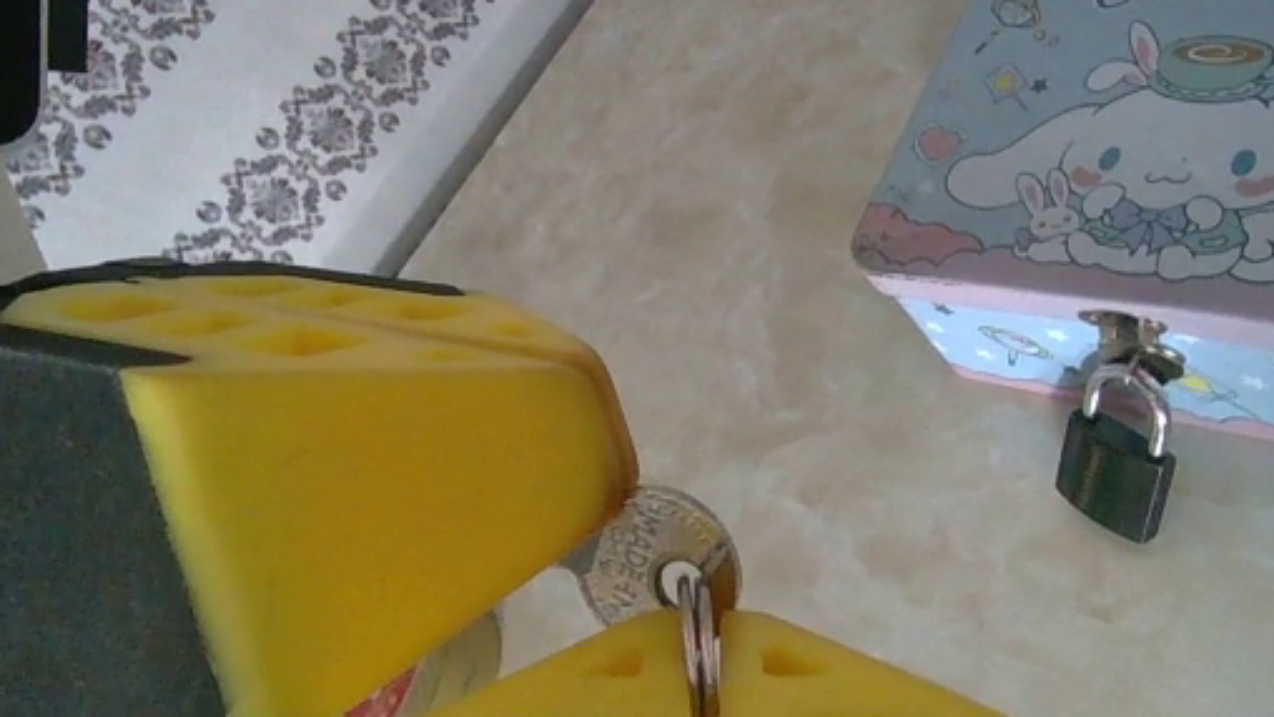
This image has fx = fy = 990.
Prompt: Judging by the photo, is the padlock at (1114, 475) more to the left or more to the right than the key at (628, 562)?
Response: right

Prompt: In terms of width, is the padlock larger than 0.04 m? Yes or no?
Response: no

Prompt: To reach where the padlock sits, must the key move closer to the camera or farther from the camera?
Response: farther

